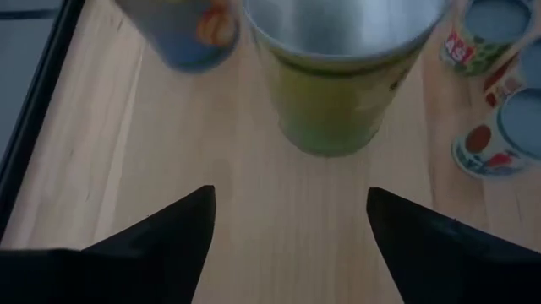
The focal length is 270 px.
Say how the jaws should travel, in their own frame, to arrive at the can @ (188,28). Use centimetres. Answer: left 6.0cm, up 7.1cm, forward 8.2cm
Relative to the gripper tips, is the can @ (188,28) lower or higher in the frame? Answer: higher
